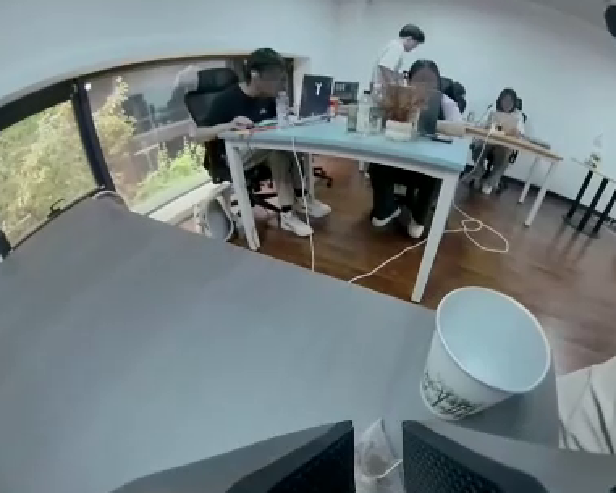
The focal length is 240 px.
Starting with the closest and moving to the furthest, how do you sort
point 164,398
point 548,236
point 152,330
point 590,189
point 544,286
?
1. point 164,398
2. point 152,330
3. point 544,286
4. point 548,236
5. point 590,189

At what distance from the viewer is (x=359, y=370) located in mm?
166

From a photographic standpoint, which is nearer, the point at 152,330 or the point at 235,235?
the point at 152,330

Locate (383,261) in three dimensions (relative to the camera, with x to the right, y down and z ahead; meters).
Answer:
(0.446, 0.078, 1.403)

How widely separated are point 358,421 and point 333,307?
0.109m

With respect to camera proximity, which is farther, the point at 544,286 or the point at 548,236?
the point at 548,236

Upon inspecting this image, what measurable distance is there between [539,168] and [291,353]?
13.164 feet

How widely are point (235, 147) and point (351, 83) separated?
2.175m

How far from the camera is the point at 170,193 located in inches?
84.00

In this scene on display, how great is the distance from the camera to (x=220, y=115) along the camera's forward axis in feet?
4.507

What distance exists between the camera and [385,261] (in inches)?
55.22

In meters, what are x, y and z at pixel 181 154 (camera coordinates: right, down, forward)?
(-1.094, -0.808, 2.115)

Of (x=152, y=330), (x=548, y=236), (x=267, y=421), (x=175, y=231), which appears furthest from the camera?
(x=548, y=236)

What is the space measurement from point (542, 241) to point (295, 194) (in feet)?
6.902

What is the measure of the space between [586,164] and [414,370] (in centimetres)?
331.5

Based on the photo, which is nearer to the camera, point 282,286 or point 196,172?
point 282,286

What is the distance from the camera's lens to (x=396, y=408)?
0.445 ft

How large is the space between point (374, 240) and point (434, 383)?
1522 mm

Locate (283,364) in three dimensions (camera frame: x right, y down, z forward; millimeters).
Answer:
(-23, 91, 180)

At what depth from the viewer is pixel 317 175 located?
249.7 centimetres

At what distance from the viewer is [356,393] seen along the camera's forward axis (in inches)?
5.94

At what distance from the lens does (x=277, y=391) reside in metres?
0.161

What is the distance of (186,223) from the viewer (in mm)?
1987
